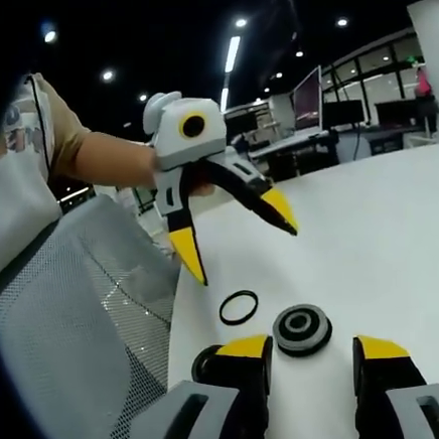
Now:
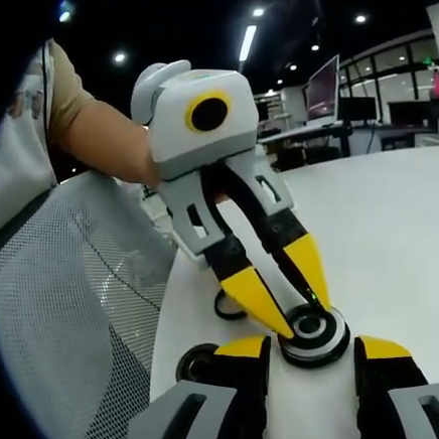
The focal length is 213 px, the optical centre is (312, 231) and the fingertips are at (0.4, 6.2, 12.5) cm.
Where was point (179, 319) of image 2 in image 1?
[190, 327]
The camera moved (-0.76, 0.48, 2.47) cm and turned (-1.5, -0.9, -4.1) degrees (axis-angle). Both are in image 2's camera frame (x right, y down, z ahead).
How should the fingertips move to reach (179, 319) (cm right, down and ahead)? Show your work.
In image 1: (190, 327)
Lens distortion: noticeable, but triangulation still works here
Without the rotation = (190, 327) rotated by (1.5, 0.9, 4.1) degrees = (189, 311)
Shift in x = 189 − 179 = 10 px
Pixels from centre = 189 − 312 = -123 px
Depth = (focal length × move right − pixels from centre × move ahead) / shift = (213 × (-0.76) − (-123) × 2.47) / 10 = (-161.88 − (-303.81)) / 10 = 141.93 / 10 = 14.2 cm
Right of the camera ≈ -11.1 cm
Down from the camera ≈ 7.4 cm
From the fingertips = (right, down, depth) − fingertips = (-11.1, 7.4, 14.2) − (0.4, 6.2, 12.5) = (-11.5, 1.2, 1.7) cm
Between the fingers? no
